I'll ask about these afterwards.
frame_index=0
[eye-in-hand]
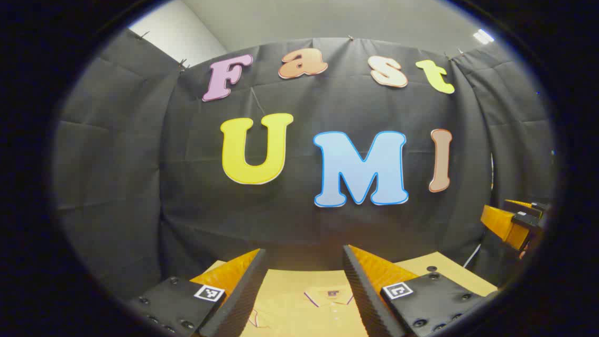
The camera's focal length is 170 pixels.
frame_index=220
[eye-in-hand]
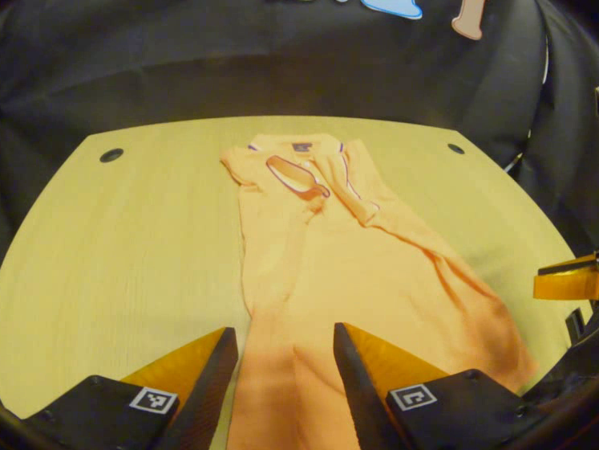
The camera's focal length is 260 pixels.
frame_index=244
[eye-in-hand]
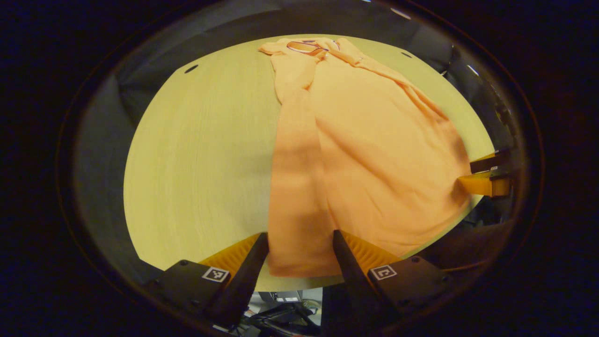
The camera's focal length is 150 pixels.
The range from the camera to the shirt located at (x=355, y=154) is 7 in.
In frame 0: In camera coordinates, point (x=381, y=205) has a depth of 23 in.
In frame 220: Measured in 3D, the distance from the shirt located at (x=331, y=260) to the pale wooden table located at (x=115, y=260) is 11 in.
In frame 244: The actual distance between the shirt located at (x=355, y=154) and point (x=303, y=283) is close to 8 in.
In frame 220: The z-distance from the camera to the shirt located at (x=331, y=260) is 12 in.
